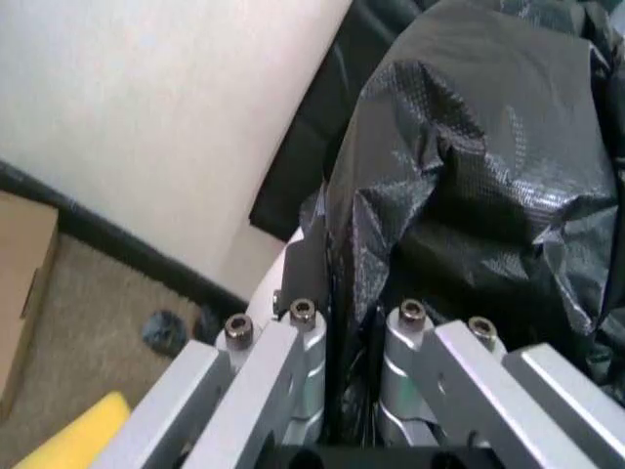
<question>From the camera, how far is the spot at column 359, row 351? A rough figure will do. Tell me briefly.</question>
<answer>About 10 cm from the camera.</answer>
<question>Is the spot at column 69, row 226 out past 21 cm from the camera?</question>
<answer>Yes.</answer>
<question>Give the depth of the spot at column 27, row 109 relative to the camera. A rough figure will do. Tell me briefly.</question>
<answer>Somewhere near 36 cm.</answer>
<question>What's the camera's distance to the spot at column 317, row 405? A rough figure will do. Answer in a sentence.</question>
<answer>The depth is 9 cm.</answer>
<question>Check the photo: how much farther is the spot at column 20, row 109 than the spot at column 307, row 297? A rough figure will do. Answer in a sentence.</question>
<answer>The gap is 26 cm.</answer>
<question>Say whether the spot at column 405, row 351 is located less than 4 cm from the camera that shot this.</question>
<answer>No.</answer>
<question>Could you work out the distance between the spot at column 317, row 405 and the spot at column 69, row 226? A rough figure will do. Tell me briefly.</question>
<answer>roughly 49 cm</answer>
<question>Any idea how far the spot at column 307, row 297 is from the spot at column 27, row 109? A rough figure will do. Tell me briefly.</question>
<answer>roughly 43 cm</answer>
